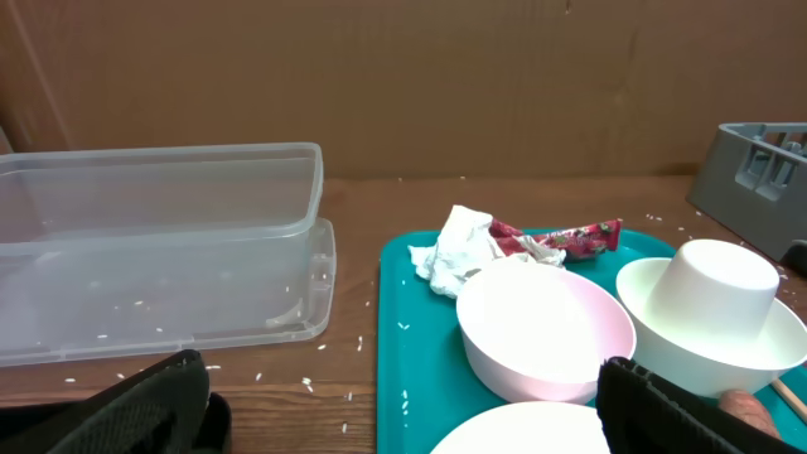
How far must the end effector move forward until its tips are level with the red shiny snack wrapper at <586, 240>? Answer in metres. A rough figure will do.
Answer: 0.27 metres
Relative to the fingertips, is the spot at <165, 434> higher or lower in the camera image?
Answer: lower
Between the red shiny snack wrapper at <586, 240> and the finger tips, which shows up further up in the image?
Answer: the red shiny snack wrapper at <586, 240>
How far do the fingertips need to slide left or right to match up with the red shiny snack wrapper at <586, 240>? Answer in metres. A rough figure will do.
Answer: right 0.17 metres
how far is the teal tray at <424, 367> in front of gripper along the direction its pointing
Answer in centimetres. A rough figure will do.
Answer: 16 centimetres
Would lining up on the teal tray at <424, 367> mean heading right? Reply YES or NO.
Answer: YES
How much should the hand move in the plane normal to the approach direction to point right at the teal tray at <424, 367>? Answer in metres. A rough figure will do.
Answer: right 0.01 metres, then down 0.16 metres
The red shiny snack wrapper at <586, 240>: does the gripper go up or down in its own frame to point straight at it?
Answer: down
